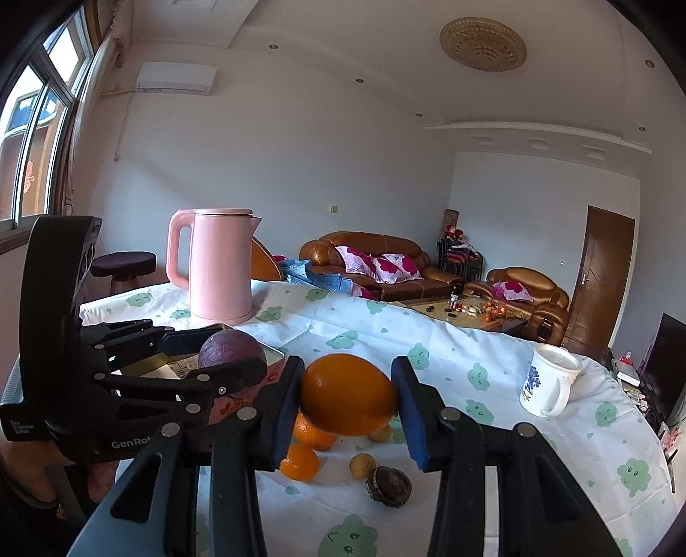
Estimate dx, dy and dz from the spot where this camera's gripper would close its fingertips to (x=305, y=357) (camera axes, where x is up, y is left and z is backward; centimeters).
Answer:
(-6.7, 6.8, -29.5)

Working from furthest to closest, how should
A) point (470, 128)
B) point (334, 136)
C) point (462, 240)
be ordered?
point (462, 240) → point (470, 128) → point (334, 136)

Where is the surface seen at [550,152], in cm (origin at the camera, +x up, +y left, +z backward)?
(221.8, -317.4, -270.7)

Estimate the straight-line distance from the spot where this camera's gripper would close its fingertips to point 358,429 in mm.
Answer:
42

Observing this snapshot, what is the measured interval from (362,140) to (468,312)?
2.518 metres

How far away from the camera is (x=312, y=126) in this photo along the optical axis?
2.550 meters

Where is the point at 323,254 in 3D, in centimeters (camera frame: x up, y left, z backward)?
(42.4, 24.1, -270.8)

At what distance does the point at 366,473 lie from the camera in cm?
20.4

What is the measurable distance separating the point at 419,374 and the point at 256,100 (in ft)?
9.573

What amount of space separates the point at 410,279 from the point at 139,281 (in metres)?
2.917

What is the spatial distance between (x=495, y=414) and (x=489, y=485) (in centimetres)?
14.0

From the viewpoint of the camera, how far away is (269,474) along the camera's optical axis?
0.197m

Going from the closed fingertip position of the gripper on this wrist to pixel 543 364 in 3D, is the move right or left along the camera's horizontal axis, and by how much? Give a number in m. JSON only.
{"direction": "right", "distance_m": 0.296}

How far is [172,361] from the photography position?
12.75 inches

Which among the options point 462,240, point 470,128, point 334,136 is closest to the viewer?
point 334,136

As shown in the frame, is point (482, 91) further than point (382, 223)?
No

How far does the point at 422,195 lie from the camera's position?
3965mm

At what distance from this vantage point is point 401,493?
17.5 centimetres

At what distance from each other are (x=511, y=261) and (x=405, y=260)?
197.9 cm

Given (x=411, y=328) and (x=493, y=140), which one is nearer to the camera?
(x=411, y=328)

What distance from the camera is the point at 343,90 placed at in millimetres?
2585

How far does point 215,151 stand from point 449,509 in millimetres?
2767

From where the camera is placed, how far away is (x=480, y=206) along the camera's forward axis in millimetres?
3996

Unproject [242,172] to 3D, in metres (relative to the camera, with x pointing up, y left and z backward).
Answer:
(1.224, 1.030, -2.278)

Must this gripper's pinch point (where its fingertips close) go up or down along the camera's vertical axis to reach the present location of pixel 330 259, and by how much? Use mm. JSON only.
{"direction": "up", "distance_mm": 401}

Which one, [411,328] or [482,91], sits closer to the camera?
[411,328]

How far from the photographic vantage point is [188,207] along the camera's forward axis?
2.050 metres
